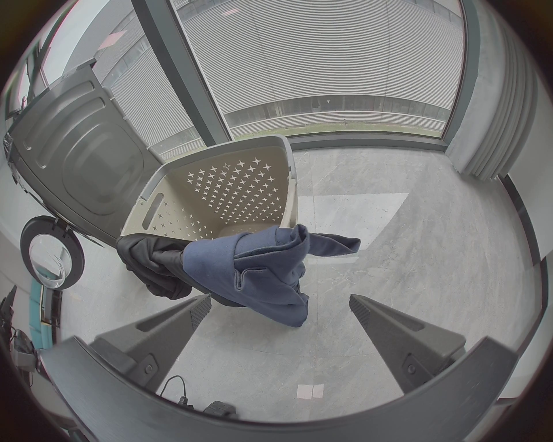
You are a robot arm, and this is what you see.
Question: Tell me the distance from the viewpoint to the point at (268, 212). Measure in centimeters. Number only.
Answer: 50.2

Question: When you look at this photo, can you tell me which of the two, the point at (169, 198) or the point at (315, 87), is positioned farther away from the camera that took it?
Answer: point at (315, 87)

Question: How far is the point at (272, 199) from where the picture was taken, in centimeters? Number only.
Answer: 43.7

